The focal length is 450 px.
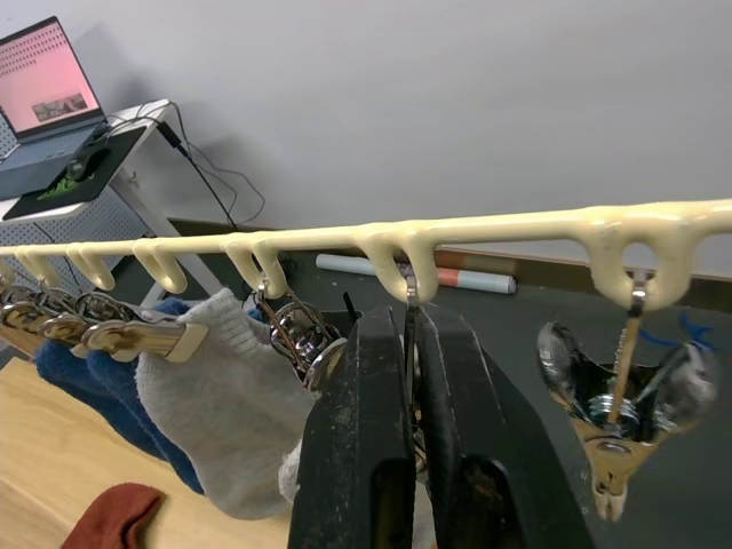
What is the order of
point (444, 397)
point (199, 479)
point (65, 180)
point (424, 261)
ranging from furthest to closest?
1. point (65, 180)
2. point (199, 479)
3. point (424, 261)
4. point (444, 397)

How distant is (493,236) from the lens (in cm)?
8.9

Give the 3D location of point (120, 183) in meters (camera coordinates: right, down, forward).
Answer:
(-0.585, -0.209, 1.056)

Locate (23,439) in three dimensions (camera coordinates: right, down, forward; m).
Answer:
(-0.346, 0.169, 0.446)

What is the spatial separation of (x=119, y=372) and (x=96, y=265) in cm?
6.6

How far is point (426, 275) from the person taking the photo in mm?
96

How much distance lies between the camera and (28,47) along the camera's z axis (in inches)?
43.30

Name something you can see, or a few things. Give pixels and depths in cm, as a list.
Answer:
- free clip [618, 422]: 9.0 cm

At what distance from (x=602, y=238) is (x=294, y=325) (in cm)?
7.7

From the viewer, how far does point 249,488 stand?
0.878 ft

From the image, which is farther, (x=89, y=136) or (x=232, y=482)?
(x=89, y=136)

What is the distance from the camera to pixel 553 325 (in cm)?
10.1

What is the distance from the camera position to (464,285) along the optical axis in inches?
49.51

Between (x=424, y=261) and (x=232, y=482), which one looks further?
(x=232, y=482)

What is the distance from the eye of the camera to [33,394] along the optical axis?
0.489 m

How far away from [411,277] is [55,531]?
1.408 ft

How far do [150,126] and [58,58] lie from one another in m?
0.325

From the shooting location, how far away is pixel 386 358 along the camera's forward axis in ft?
0.246
